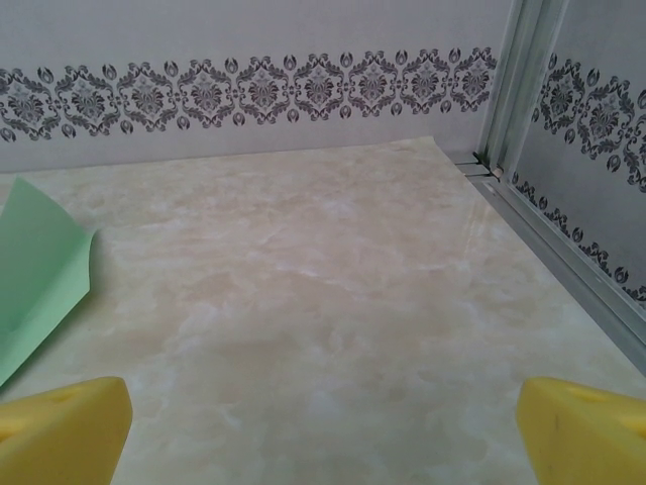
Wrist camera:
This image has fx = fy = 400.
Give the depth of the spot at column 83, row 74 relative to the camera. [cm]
Looks like 37.6 centimetres.
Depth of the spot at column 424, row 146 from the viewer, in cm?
Estimated at 47.6 centimetres.
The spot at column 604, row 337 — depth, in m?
Depth: 0.257 metres.
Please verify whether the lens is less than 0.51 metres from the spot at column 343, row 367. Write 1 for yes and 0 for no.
1
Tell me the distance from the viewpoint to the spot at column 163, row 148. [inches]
Maybe 16.7 inches.
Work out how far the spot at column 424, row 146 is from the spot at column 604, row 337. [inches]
My estimate is 11.4 inches.
